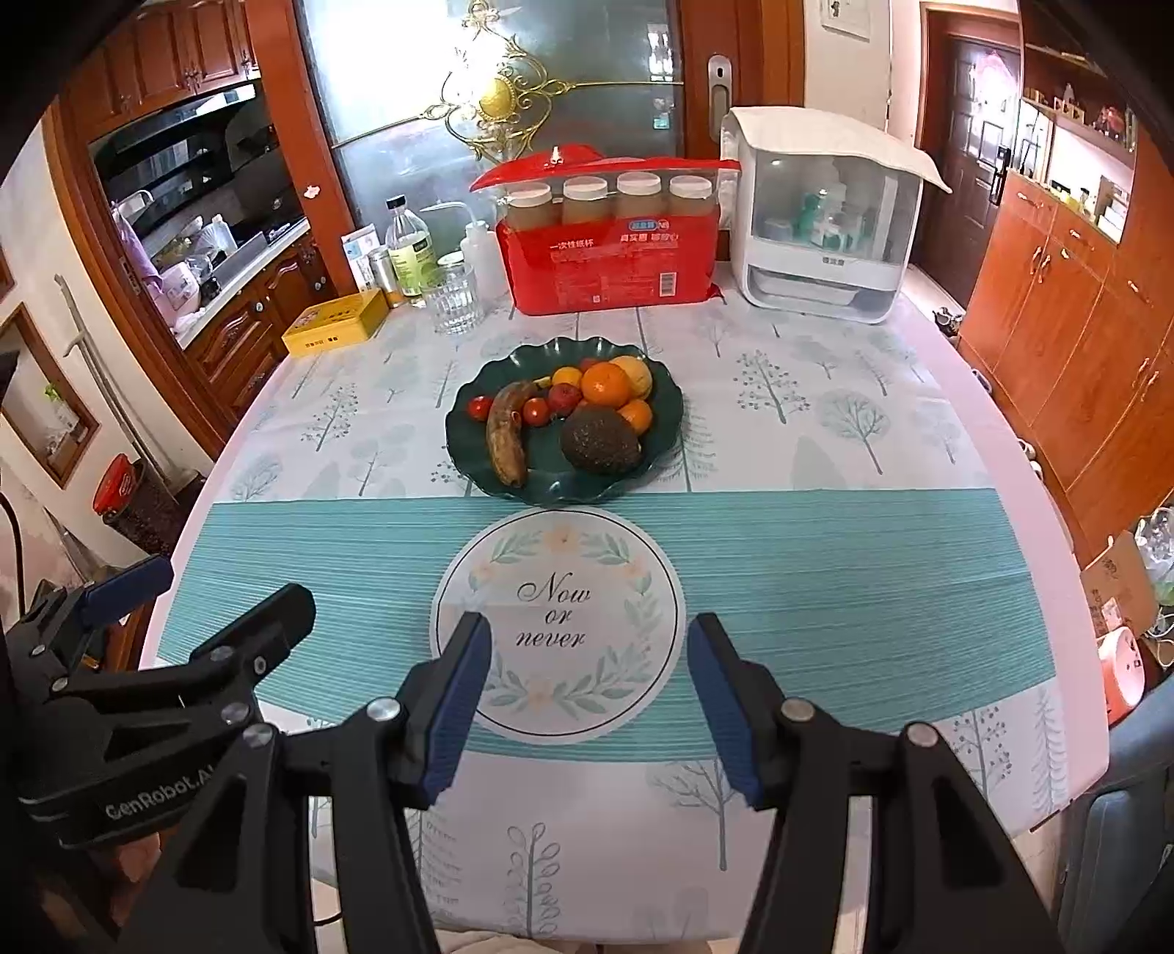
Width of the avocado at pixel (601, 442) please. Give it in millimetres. ~70 mm
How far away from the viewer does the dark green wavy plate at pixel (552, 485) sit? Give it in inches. ~16 in
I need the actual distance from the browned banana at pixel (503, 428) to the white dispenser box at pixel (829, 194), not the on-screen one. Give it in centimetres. ~52 cm
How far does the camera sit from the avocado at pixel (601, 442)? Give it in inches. ~15 in
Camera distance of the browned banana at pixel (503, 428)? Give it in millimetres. ~417 mm
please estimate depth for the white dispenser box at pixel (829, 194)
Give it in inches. ~17 in
